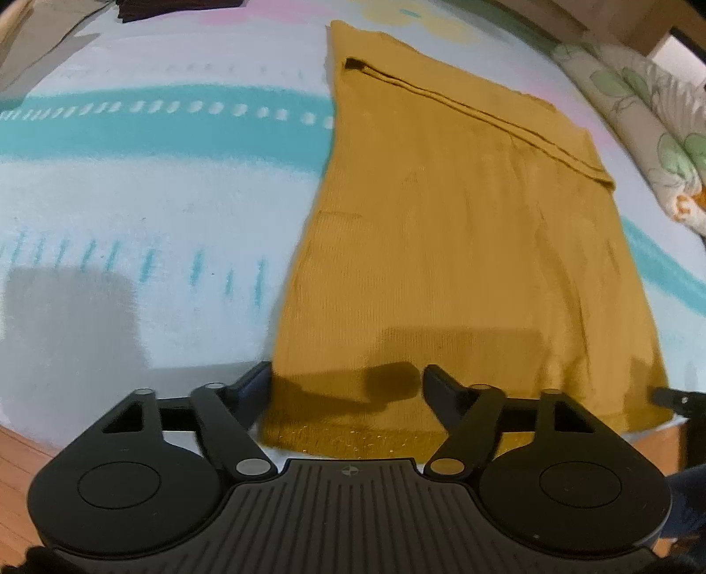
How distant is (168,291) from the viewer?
135 millimetres

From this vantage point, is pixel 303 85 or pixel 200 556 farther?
pixel 303 85

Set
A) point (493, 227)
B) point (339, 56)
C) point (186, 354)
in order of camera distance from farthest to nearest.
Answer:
1. point (339, 56)
2. point (493, 227)
3. point (186, 354)

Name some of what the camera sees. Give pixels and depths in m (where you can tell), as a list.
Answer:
- bed (133, 198): 0.147 m
- floral pillow (640, 110)

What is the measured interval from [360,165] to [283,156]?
0.049m

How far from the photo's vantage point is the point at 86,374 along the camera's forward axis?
0.108m

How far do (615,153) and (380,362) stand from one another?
64.6cm

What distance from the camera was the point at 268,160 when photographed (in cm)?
18.1

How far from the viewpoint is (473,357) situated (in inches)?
6.39

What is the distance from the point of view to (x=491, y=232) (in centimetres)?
20.2

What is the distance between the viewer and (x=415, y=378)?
150mm

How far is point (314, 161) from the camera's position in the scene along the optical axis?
0.624 ft

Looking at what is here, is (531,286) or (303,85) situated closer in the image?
(531,286)

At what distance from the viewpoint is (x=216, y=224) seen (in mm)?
155

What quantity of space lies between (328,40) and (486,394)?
37.1cm

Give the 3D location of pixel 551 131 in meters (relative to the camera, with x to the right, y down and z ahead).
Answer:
(0.251, -0.210, 0.316)

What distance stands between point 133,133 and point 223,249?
0.402ft

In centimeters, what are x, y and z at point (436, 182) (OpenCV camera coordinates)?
(5.7, -7.8, 20.7)
